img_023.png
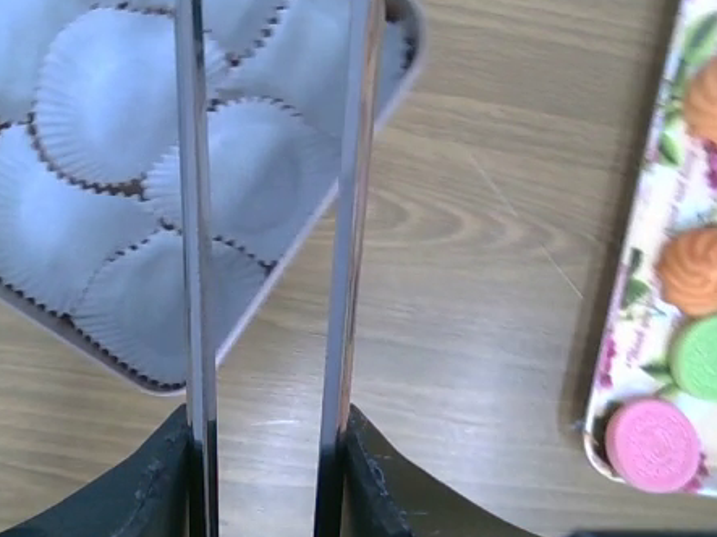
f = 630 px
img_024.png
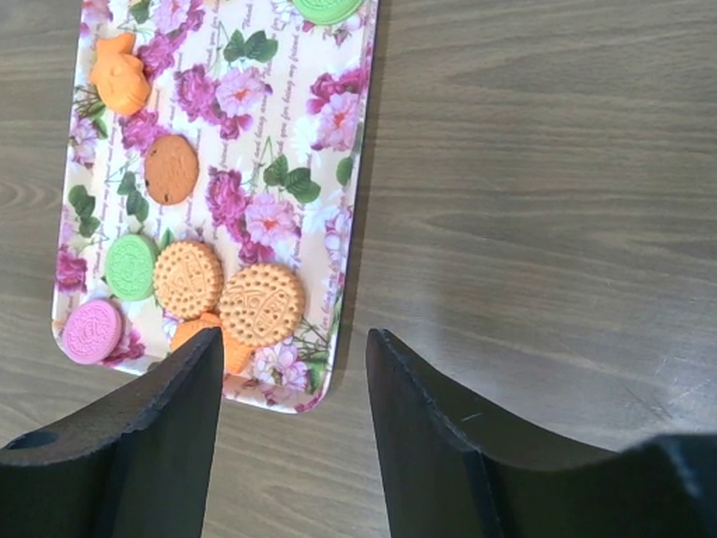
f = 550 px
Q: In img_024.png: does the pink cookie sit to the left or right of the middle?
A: left
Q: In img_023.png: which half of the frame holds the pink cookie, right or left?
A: right
